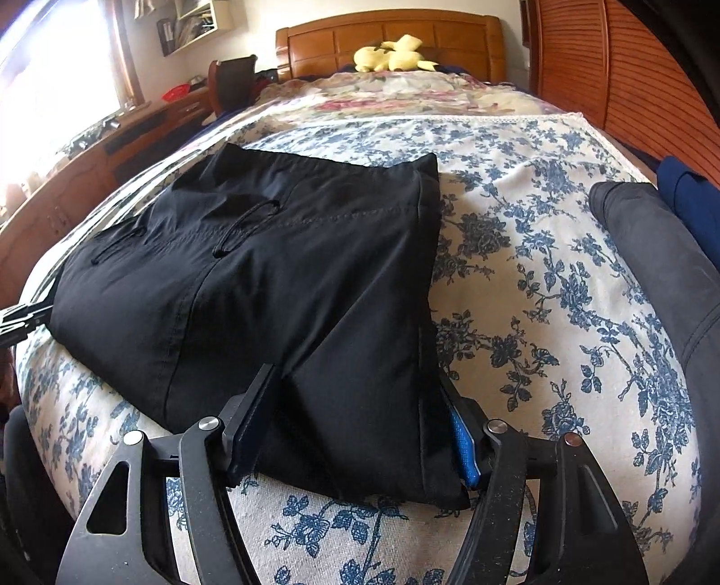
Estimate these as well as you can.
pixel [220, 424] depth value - 71 mm.
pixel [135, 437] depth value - 56 mm.
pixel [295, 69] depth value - 1333 mm.
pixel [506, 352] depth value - 135 mm.
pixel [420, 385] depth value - 98 mm.
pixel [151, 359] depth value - 129 mm.
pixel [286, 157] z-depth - 299 mm.
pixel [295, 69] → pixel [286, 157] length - 1711 mm.
